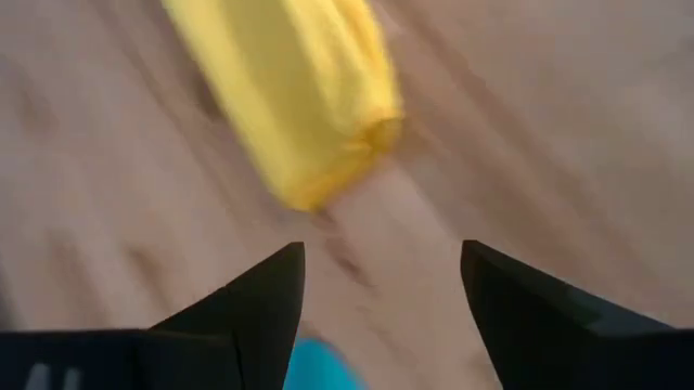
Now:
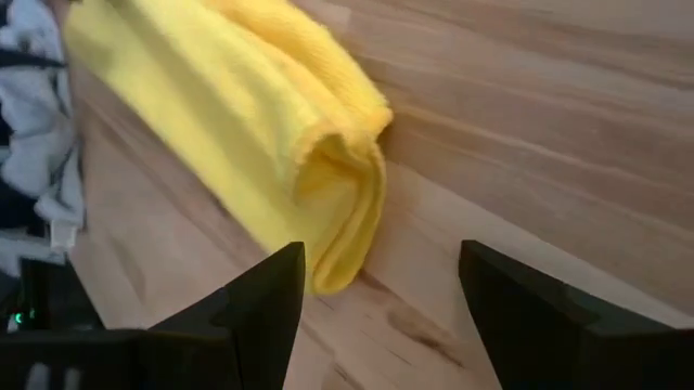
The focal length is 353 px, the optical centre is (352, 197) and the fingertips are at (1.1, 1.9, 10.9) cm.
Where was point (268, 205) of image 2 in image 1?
[274, 125]
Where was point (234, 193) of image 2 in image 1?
[244, 104]
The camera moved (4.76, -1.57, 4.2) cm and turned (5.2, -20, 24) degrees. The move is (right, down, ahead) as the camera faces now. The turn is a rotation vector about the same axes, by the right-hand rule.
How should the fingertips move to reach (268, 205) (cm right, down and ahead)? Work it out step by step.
Match in image 1: (274, 125)
Lens distortion: small
Corrected for the turn = (274, 125) rotated by (-5.2, 20, -24) degrees = (380, 170)
Disparity in x = 380 - 268 = 112 px
Pixels from centre = 380 - 352 = 28 px
Depth = (focal length * move right - pixels from centre * move ahead) / disparity = (353 * 4.76 - 28 * 4.2) / 112 = (1680.28 - 117.6) / 112 = 1562.68 / 112 = 14.0 cm
Right of the camera = (x - centre x) * depth / focal length = (268 - 352) * 14.0 / 353 = -3.3 cm
Down from the camera = (y - centre y) * depth / focal length = (205 - 197) * 14.0 / 353 = 0.3 cm
From the fingertips = (right, down, depth) - fingertips = (-3.3, 0.3, 14.0) - (1.1, 1.9, 10.9) = (-4.4, -1.6, 3.1) cm
Between the fingers? no
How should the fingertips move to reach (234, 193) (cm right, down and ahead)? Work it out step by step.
Match in image 1: (244, 104)
Lens distortion: small
Corrected for the turn = (244, 104) rotated by (-5.2, 20, -24) degrees = (348, 165)
Disparity in x = 348 - 234 = 114 px
Pixels from centre = 348 - 352 = -4 px
Depth = (focal length * move right - pixels from centre * move ahead) / disparity = (353 * 4.76 - (-4) * 4.2) / 114 = (1680.28 - (-16.8)) / 114 = 1697.08 / 114 = 14.9 cm
Right of the camera = (x - centre x) * depth / focal length = (234 - 352) * 14.9 / 353 = -5.0 cm
Down from the camera = (y - centre y) * depth / focal length = (193 - 197) * 14.9 / 353 = -0.2 cm
From the fingertips = (right, down, depth) - fingertips = (-5.0, -0.2, 14.9) - (1.1, 1.9, 10.9) = (-6.1, -2.1, 4.0) cm
Between the fingers? no
